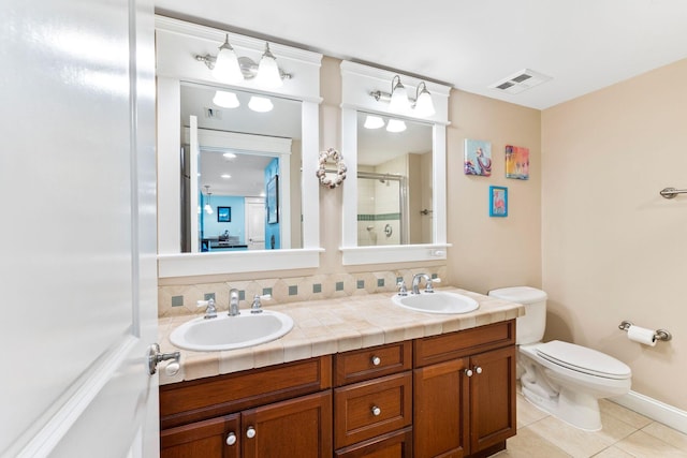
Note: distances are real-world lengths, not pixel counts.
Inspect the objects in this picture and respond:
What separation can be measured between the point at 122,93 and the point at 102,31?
10 centimetres

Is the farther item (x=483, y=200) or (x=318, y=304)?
(x=483, y=200)

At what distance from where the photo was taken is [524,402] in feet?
6.81

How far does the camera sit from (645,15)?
1441 mm

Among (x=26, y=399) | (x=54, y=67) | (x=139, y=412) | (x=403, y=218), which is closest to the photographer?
(x=26, y=399)

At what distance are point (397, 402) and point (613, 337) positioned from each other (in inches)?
76.0

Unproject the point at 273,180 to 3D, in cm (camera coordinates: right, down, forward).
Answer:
(-41, -28, 168)

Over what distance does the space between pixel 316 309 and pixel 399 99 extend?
1405 mm

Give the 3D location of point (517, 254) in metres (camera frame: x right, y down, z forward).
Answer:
(1.48, 0.22, 2.44)

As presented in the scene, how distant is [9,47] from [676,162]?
2900mm

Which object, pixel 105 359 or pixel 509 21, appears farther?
pixel 509 21

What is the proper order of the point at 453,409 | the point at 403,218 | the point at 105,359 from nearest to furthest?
the point at 105,359, the point at 453,409, the point at 403,218

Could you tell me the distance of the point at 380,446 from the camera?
4.00 feet

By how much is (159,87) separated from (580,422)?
3.09 meters

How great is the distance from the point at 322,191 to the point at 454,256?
3.70 ft

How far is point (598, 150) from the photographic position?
7.22ft

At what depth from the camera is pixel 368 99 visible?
1862 mm

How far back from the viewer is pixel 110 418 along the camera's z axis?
0.42 meters

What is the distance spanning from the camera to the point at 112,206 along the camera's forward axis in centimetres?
45

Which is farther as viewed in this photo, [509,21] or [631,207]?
[631,207]

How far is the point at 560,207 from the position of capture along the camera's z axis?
2.43 meters

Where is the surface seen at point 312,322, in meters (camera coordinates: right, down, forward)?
(-0.14, 0.43, 1.32)

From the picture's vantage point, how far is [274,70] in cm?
154
